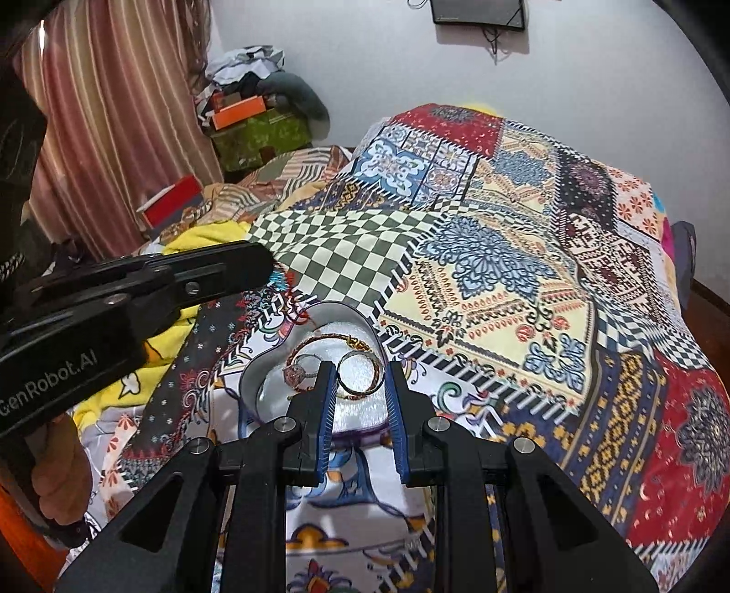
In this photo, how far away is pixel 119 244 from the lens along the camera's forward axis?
1.17 metres

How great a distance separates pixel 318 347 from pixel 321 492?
97mm

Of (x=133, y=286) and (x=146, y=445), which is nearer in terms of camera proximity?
(x=133, y=286)

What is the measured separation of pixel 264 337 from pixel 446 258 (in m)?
0.17

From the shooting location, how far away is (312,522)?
0.426 ft

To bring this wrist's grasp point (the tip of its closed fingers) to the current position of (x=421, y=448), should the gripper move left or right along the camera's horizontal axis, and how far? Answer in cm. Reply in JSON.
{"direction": "right", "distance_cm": 1.8}

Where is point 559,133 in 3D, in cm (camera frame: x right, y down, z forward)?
(91.6, -75.6, 84.8)

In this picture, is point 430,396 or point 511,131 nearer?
point 430,396

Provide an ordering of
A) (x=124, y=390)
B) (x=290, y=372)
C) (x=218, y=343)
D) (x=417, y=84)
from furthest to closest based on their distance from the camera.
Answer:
(x=417, y=84) > (x=124, y=390) > (x=218, y=343) > (x=290, y=372)

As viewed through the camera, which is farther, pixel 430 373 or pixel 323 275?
pixel 323 275

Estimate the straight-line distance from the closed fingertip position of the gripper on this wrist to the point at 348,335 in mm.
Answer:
64

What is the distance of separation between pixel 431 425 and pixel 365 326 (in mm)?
115

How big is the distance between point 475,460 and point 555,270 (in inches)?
9.04

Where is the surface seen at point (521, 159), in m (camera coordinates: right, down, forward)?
(0.347, -0.297, 0.459)

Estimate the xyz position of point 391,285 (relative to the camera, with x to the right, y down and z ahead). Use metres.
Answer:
(0.030, -0.014, 0.234)

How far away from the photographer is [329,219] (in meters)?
0.32

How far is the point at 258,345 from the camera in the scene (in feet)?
0.73

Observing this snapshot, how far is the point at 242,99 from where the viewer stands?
1.11 meters

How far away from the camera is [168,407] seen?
21.4 cm

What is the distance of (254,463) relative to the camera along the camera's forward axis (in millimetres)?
61

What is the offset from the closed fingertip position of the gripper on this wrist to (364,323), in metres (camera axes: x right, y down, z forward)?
(0.005, -0.022, 0.060)

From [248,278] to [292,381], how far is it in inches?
3.76

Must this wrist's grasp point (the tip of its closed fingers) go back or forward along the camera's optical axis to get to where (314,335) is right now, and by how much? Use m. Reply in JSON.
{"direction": "forward", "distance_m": 0.065}

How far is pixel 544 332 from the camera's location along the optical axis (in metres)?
0.17

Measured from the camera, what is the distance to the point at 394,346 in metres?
0.21

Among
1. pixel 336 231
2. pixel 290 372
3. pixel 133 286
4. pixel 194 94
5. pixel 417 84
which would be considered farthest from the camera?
pixel 194 94

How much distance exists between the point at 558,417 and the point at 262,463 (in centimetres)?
17.9
